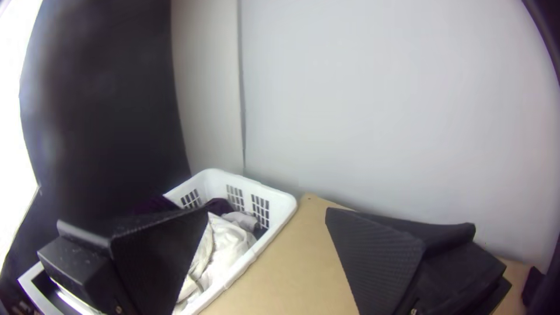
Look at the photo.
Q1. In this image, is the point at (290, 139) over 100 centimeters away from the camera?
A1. No

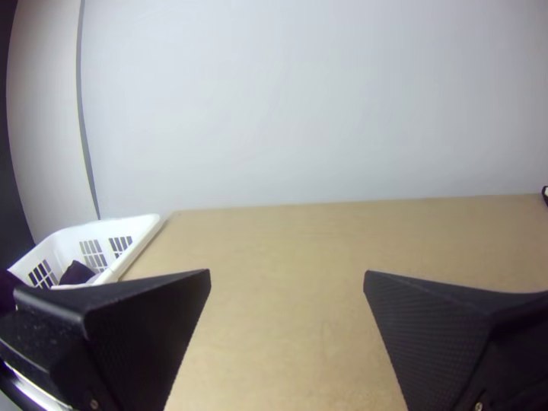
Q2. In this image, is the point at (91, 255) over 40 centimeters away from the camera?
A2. Yes

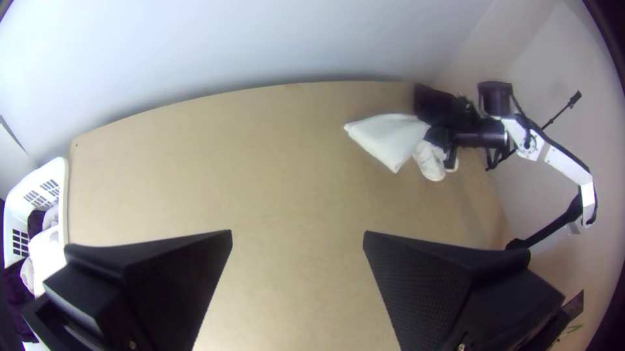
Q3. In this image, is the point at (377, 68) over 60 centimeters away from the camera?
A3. Yes

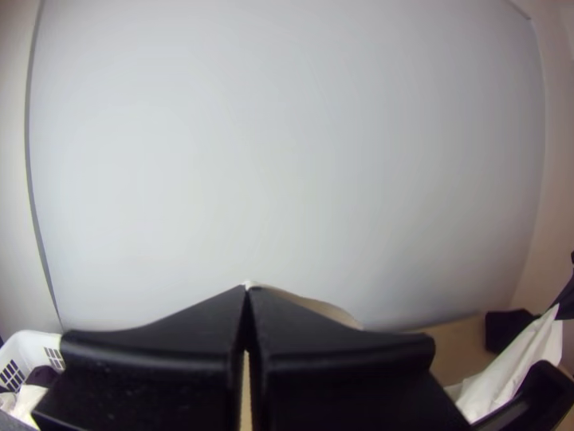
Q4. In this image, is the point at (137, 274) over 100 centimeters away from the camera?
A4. No

